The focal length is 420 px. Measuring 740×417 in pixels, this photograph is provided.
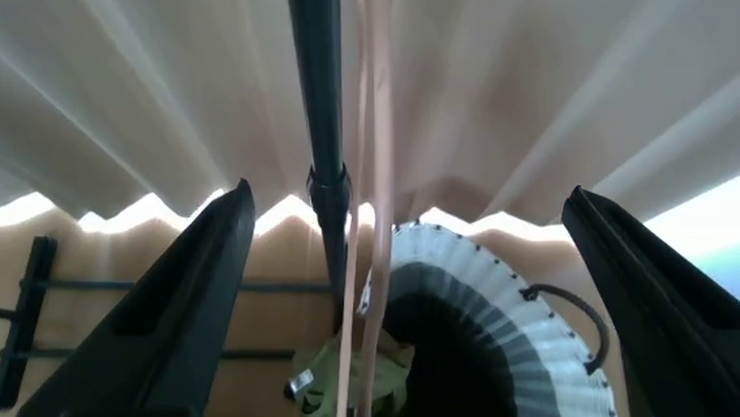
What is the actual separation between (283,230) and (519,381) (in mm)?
624

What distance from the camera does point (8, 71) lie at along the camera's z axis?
0.584 meters

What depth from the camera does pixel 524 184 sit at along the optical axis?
0.890 m

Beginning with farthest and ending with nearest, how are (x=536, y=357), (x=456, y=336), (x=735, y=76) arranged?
(x=456, y=336) → (x=536, y=357) → (x=735, y=76)

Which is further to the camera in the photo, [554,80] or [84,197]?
[84,197]

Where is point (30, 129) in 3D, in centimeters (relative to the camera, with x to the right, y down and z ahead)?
(-54.5, -12.6, 69.1)

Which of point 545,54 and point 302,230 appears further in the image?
point 302,230

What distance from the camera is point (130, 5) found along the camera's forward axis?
0.499 metres

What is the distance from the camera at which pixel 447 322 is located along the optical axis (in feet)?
2.926

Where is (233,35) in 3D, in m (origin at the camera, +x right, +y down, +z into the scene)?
(-0.171, -0.218, 0.543)

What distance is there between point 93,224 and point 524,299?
983mm

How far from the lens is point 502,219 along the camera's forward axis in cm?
105.5

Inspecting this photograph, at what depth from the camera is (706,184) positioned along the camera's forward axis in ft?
2.408

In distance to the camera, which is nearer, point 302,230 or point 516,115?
point 516,115

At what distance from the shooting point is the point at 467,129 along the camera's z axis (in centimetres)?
74.3

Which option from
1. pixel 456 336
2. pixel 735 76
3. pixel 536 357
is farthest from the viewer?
pixel 456 336

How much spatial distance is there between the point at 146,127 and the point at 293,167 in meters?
0.293

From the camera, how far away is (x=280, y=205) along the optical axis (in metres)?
1.070

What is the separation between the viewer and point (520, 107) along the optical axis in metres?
0.668

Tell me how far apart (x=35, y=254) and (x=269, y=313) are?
0.546 metres

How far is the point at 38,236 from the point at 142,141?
49.0 cm

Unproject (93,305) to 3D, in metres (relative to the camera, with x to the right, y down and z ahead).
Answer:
(-0.626, 0.221, 0.962)

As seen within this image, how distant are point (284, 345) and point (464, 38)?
0.742 meters
